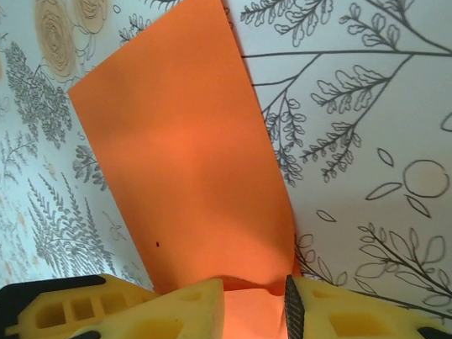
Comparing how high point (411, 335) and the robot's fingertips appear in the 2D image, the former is lower.
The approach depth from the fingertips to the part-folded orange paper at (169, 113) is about 4 centimetres.
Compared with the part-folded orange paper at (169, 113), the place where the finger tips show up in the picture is lower.
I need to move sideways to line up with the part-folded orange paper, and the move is 3 centimetres left.
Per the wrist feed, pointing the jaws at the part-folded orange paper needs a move up.
